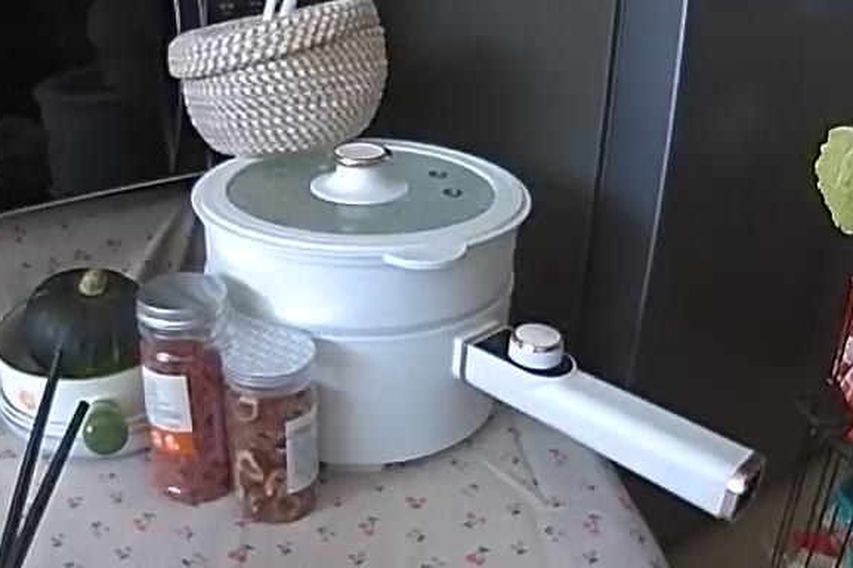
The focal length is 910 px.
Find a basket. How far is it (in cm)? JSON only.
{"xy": [287, 77], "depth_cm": 61.5}
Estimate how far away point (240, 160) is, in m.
0.672
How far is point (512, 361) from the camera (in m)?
0.568
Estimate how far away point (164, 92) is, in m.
0.765
